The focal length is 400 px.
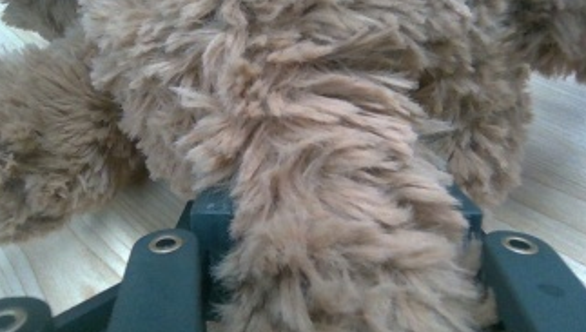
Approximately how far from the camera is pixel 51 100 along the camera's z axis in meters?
0.109

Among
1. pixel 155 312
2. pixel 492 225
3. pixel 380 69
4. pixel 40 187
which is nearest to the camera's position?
pixel 155 312

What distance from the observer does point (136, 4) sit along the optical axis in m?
0.079

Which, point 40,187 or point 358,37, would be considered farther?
point 40,187

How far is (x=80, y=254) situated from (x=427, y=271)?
0.130 meters

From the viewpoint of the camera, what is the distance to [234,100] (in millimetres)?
73

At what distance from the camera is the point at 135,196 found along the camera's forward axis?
0.161 meters

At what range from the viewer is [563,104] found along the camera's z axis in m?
0.163

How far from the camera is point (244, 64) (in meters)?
0.072

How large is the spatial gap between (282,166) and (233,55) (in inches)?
0.88

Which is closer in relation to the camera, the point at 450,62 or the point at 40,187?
the point at 450,62

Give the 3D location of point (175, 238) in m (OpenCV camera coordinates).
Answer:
(-0.022, 0.013, 0.073)

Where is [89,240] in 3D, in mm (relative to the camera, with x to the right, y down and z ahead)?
(-78, 29, 150)

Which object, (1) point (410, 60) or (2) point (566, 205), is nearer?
(1) point (410, 60)

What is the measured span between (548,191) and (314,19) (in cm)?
11.5

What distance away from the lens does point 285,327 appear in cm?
6.5

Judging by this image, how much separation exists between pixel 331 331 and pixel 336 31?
0.169 ft

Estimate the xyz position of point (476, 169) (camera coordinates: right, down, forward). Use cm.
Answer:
(4.1, 0.1, 9.0)

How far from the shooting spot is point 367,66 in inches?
2.95

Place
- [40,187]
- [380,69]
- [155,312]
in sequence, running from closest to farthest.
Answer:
[155,312]
[380,69]
[40,187]

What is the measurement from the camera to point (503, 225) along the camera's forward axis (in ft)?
0.428

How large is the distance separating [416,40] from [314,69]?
20mm

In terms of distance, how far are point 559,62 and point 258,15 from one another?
7.7 centimetres
